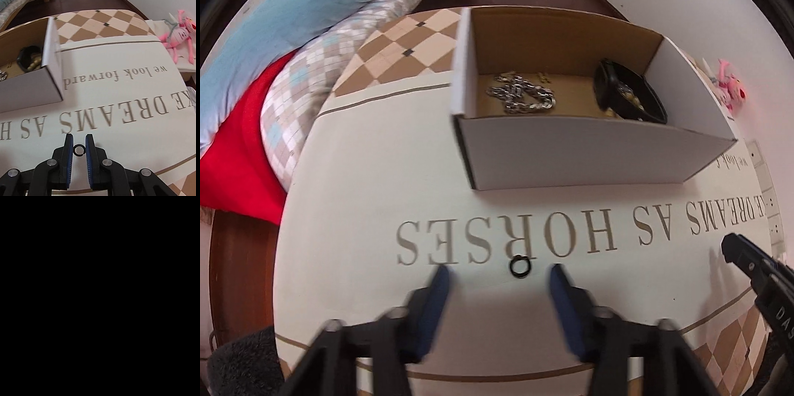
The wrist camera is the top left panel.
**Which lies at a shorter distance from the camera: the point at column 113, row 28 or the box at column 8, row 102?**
the box at column 8, row 102

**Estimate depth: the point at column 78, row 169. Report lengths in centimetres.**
13.0 cm

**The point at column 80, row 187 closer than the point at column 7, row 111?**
yep

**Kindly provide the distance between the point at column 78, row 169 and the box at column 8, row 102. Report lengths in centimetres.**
12.9 cm

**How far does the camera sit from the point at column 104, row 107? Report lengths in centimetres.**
16.8 cm

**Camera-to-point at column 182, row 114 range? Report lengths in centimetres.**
16.3 cm

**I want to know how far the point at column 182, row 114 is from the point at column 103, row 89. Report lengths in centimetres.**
13.1 cm

